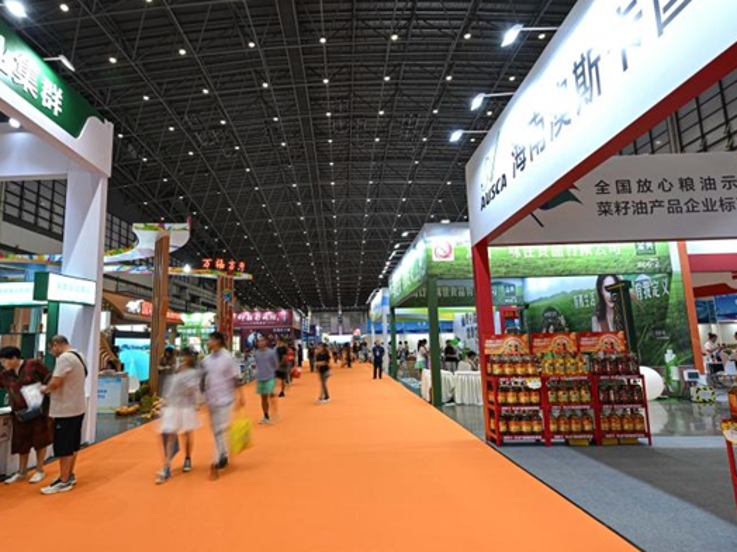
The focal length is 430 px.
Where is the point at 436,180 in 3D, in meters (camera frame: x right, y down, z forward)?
(2.66, -3.83, 18.08)

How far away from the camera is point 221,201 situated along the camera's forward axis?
19.6m

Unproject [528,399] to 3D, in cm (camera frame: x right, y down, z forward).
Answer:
(198, 157, 558)

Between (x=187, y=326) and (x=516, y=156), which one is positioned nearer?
(x=516, y=156)

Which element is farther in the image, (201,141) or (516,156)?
(201,141)

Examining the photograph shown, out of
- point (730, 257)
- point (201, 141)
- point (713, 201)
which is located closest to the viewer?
point (713, 201)

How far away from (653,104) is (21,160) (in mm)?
6911

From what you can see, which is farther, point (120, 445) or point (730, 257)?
point (730, 257)

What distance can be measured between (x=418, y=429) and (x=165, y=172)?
14.5 meters

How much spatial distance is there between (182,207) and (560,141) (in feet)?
62.6

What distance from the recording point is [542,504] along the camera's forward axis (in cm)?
344

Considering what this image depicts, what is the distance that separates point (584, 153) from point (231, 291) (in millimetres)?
12825

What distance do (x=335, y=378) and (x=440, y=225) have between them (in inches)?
377

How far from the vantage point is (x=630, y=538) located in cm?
281

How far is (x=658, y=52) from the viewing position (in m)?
2.57

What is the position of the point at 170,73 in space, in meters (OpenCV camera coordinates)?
(-5.20, -5.26, 11.10)

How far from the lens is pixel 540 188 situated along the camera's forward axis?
4.14 meters

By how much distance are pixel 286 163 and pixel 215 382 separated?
13.0 meters

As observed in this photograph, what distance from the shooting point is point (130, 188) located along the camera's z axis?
1726 centimetres

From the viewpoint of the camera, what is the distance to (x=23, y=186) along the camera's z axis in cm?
1501

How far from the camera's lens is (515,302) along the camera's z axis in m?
11.8

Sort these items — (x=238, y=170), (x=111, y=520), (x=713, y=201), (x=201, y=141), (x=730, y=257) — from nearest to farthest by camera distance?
(x=111, y=520) < (x=713, y=201) < (x=730, y=257) < (x=201, y=141) < (x=238, y=170)

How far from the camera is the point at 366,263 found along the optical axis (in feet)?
102
